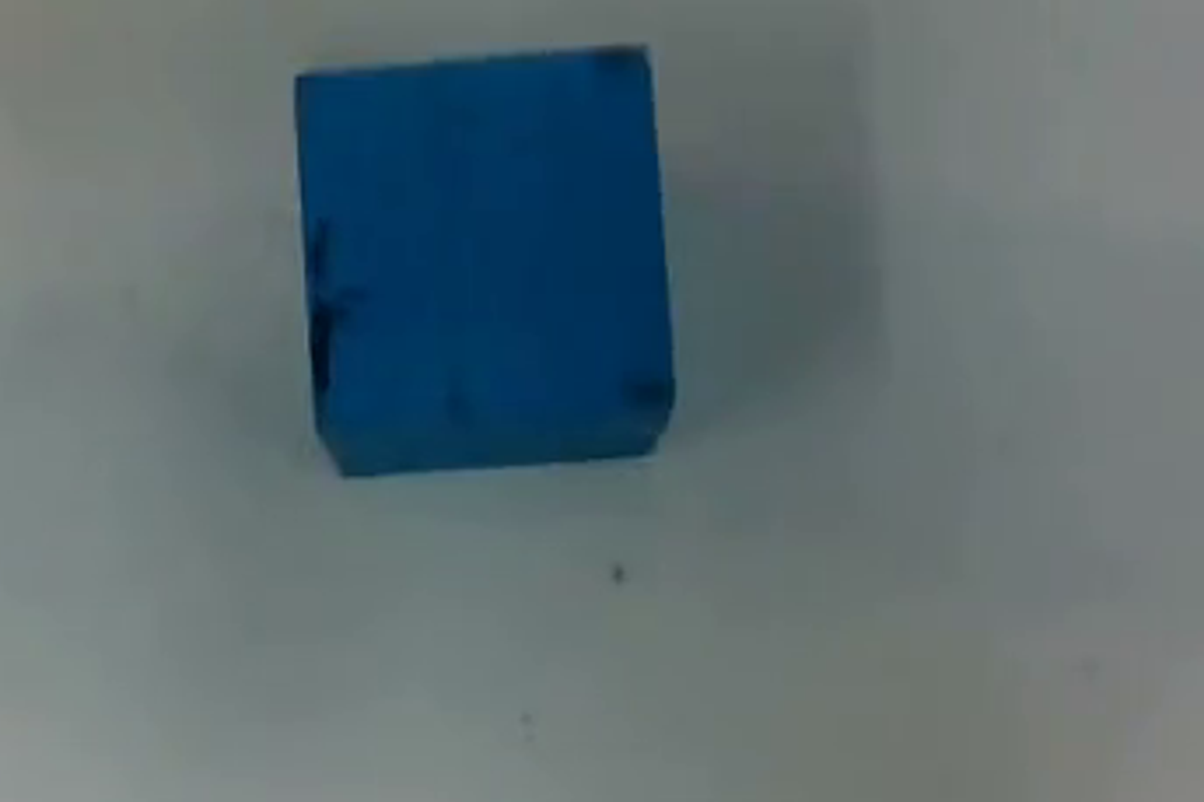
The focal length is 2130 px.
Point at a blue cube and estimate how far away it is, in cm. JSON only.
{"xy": [484, 264], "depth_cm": 29.0}
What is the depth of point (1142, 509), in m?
0.335
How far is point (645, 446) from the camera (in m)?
0.328
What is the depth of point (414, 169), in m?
0.293
